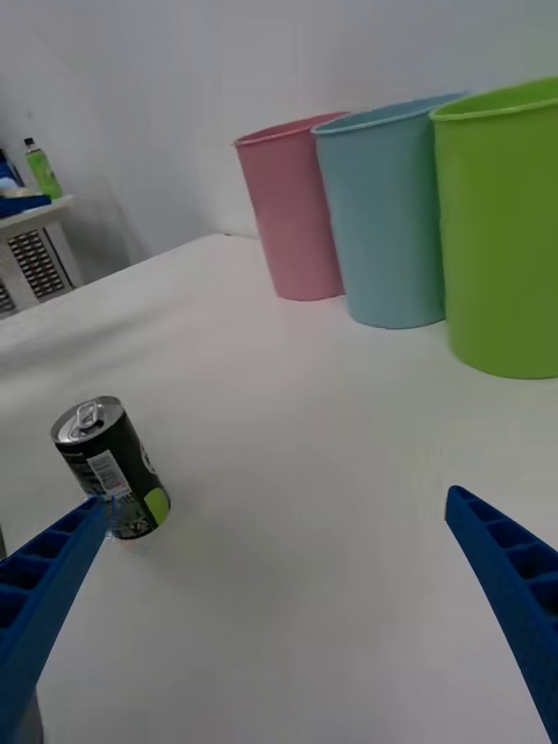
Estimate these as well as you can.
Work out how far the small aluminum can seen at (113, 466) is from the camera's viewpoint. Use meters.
Maybe 0.319 m.

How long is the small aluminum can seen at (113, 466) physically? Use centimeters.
Looks like 11.3 cm.

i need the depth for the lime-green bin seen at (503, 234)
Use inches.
13.8 in.

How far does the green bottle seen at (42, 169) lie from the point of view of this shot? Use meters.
Looks like 1.602 m.

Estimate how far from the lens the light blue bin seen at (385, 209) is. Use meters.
It's 0.467 m away.

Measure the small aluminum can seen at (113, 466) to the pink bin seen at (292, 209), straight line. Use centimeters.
roughly 41.4 cm

